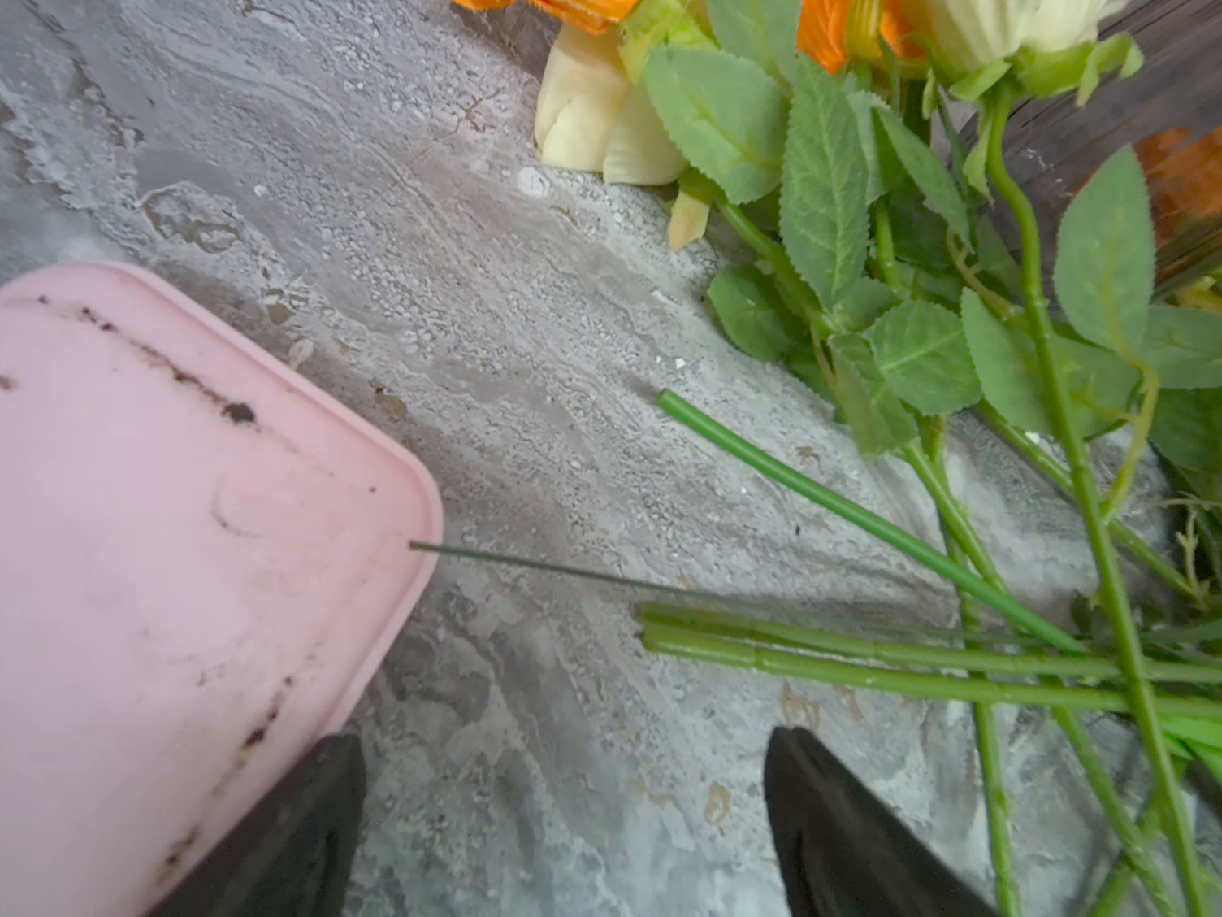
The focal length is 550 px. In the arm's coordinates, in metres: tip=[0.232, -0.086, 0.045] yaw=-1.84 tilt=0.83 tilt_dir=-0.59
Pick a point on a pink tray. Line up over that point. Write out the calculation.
Pink tray: at (114, 580)
Going straight down, the gripper lands at: (514, 718)
Gap right in the picture ≈ -0.073 m
Gap up in the picture ≈ 0.025 m
Picture right, in the arm's axes = (cos(yaw), sin(yaw)) = (cos(-1.84), sin(-1.84)) = (-0.266, -0.964)
Picture up, in the arm's axes = (-sin(yaw), cos(yaw)) = (0.964, -0.266)
Move = gap right × picture right + gap up × picture up = -0.073 × (-0.266, -0.964) + 0.025 × (0.964, -0.266) = (0.044, 0.064) m
New position = tip + move = (0.232, -0.086) + (0.044, 0.064) = (0.276, -0.022) m
Length of the move = √(0.044² + 0.064²) = 0.078 m
Lined up before the move (within 0.02 m)? 0.078 ≥ 0.02, so no
